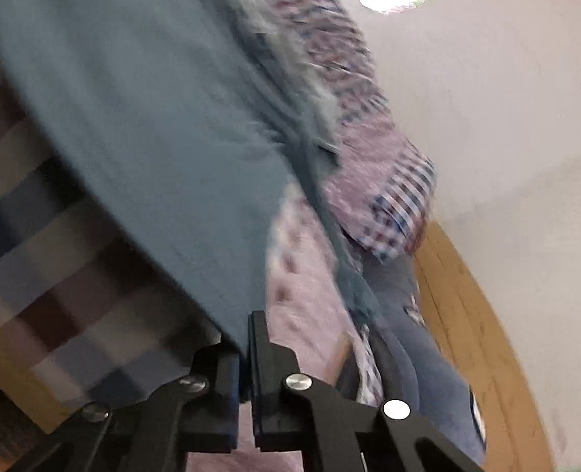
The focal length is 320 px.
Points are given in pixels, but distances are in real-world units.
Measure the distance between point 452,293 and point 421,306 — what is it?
13.6 cm

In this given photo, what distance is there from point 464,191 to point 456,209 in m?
0.11

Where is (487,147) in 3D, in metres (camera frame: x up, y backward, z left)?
(0.456, -1.391, -1.056)

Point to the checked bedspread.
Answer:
(8, 242)

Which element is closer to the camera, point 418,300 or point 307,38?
point 307,38

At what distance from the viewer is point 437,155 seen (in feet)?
4.75

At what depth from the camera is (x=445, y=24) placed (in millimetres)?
1163

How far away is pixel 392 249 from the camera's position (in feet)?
2.88

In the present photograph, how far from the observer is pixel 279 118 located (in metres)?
0.47

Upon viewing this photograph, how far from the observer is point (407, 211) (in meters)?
0.87

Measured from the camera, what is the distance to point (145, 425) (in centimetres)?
5.6

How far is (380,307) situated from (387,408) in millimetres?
748

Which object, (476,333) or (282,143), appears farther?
(476,333)

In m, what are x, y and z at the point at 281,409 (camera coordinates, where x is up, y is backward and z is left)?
(-0.044, -0.072, 0.001)

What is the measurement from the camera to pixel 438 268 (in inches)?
49.21

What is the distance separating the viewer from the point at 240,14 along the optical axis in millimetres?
488

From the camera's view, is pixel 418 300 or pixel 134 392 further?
pixel 418 300

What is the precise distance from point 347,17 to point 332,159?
69.0 centimetres
